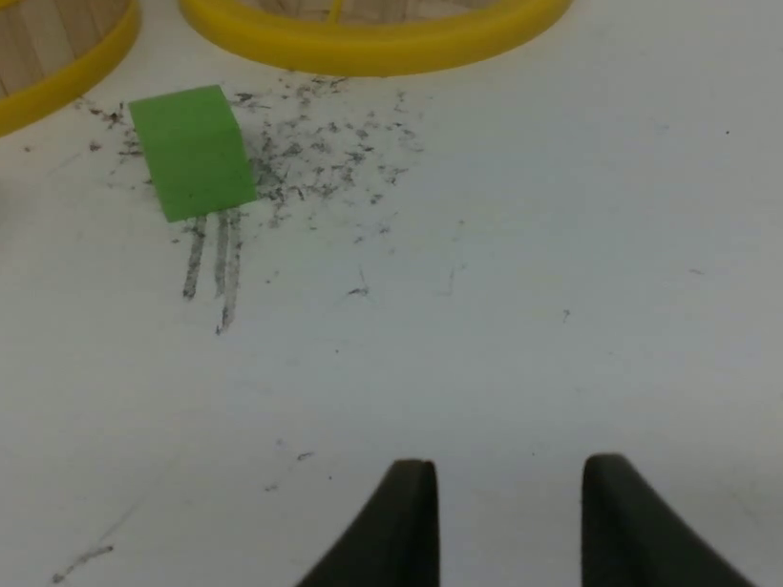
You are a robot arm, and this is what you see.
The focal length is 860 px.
| object width the green cube at (185, 123) | 3 centimeters |
| the green cube at (185, 123) range from camera | 32 centimeters |
